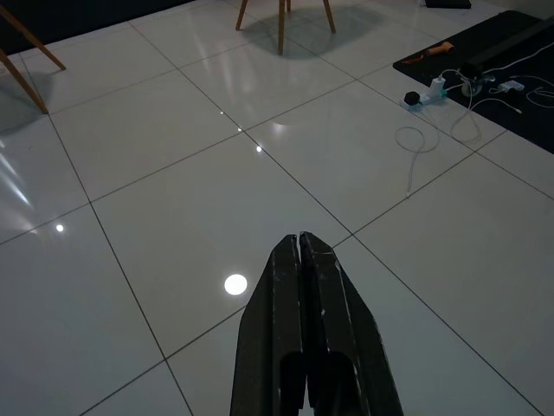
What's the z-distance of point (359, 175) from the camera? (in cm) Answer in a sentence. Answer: Seen from the camera, point (359, 175) lies at a depth of 108.1 cm.
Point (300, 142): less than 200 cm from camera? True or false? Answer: true
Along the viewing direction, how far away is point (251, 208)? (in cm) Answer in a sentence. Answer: The range from the camera to point (251, 208) is 101.3 cm.
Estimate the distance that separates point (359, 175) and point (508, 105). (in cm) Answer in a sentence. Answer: Measured point to point, point (359, 175) and point (508, 105) are 68.2 cm apart.
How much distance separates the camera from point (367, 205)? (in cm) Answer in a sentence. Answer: From the lens, point (367, 205) is about 101.5 cm away.
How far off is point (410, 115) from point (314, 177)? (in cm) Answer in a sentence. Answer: Taking depth into account, point (314, 177) and point (410, 115) are 46.1 cm apart.
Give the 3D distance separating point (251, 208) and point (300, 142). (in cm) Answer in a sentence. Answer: A string stretched from point (251, 208) to point (300, 142) would measure 30.8 cm.
